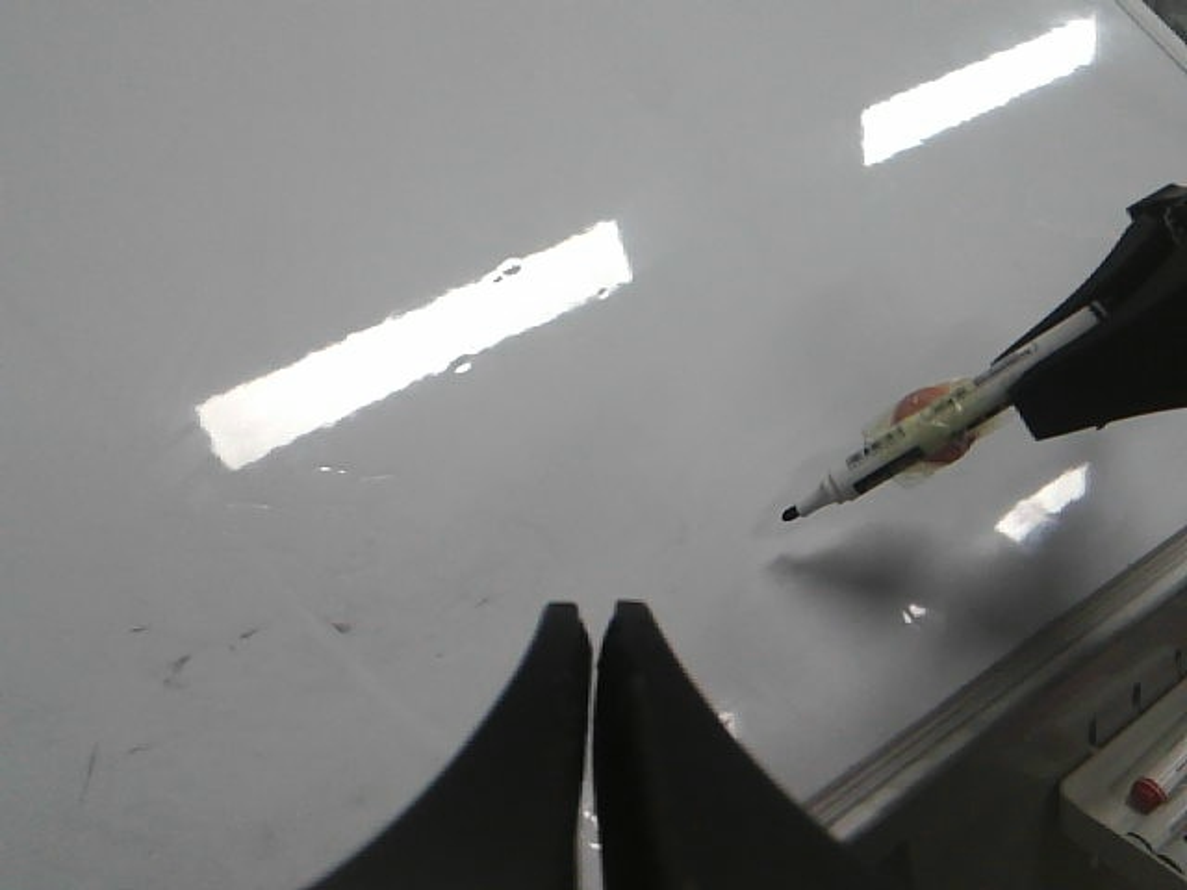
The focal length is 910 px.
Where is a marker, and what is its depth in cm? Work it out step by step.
Location: (946, 421)
Opposite edges: (935, 400), (960, 441)
Apparent span = √((960 − 935)² + (441 − 400)²) = 48 px
Actual span ≈ 1.6 cm
Distance = focal length × actual span ÷ apparent span = 910 × 1.6 ÷ 48 = 30.3 cm
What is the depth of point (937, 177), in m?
0.475
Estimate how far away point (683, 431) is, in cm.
38.2
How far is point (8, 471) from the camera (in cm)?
31.4
